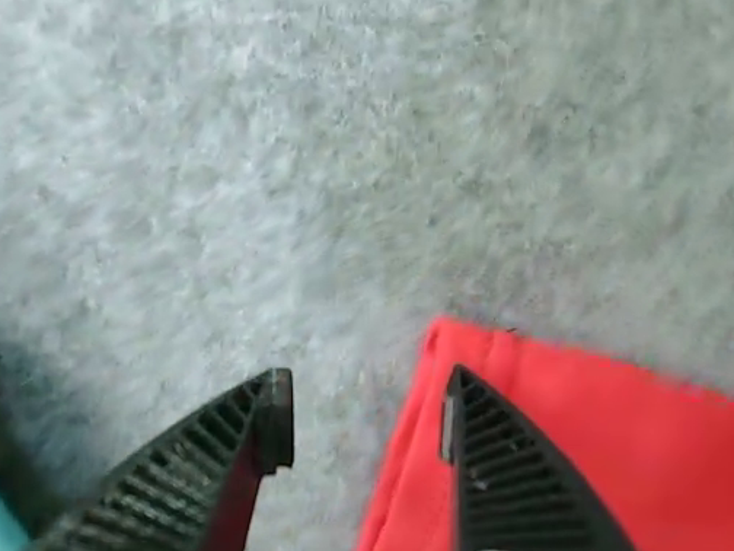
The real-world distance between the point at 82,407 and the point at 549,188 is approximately 5 inches.
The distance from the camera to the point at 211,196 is 6 inches.
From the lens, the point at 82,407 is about 6 inches away.
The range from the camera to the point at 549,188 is 6 inches.
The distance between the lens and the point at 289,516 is 6 inches.
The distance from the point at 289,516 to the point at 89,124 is 4 inches.
